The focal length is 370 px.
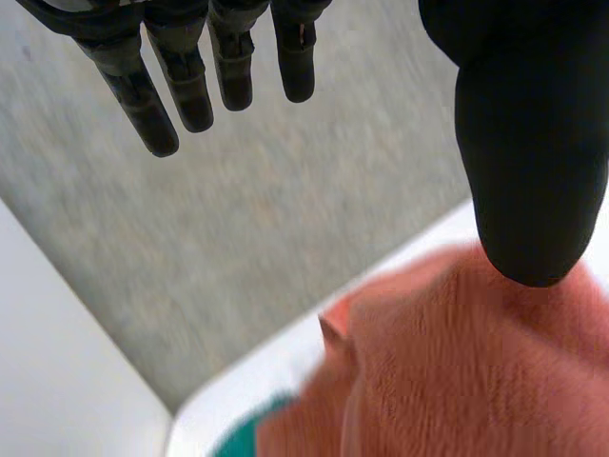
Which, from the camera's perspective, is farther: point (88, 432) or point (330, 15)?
point (330, 15)

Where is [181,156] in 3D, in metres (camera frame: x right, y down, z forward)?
(-0.163, -0.098, 0.488)

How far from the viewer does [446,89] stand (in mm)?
558

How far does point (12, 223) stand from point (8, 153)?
8.6 cm

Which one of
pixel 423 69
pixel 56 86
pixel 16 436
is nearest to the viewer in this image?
pixel 16 436

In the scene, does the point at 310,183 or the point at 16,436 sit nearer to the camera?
the point at 16,436

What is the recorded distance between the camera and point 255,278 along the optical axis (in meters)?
0.523

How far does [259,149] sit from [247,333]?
25.8cm

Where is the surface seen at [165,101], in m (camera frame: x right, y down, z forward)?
(-0.180, -0.167, 0.476)

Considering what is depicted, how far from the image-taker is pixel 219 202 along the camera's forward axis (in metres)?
0.503

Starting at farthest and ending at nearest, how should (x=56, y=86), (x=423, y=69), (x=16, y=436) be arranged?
(x=423, y=69) → (x=56, y=86) → (x=16, y=436)

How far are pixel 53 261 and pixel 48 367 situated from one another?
0.159m

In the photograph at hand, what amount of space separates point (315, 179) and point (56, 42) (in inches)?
14.18

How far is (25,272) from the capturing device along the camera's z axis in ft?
1.344

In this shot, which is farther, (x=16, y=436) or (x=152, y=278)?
(x=152, y=278)

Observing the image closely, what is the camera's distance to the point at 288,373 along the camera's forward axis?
419mm

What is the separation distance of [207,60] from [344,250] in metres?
0.317

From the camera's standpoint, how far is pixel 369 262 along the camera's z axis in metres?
0.555

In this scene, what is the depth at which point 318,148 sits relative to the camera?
0.524 metres

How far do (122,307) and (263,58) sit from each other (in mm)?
380

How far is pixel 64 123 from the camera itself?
1.498 ft

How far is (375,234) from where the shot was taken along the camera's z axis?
0.553 metres

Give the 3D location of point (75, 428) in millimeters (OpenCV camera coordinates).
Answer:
(-211, 181, 340)
